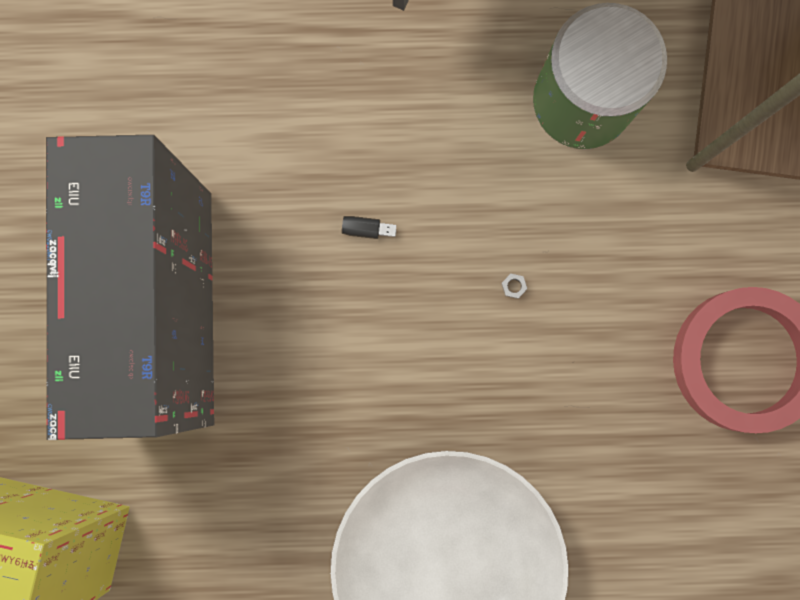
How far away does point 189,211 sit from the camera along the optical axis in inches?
28.92

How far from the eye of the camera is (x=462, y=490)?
0.799 m

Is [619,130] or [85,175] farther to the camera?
[619,130]

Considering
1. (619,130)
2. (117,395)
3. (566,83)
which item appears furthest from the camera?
(619,130)

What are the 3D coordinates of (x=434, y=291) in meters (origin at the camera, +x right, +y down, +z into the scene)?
(0.025, -0.006, 0.819)

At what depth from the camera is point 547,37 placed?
2.736ft

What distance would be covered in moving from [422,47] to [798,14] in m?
0.275

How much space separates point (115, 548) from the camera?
31.11 inches

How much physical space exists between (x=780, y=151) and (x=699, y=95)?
0.233 ft

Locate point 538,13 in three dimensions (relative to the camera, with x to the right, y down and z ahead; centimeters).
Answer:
(10.2, -21.2, 83.5)

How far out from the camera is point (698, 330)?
793mm

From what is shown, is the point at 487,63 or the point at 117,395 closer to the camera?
the point at 117,395

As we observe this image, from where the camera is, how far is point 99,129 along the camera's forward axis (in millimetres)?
828

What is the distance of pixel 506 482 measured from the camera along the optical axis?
0.781 m

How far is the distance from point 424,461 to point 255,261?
0.624ft

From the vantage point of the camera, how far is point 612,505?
2.650 feet

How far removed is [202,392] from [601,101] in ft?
1.070
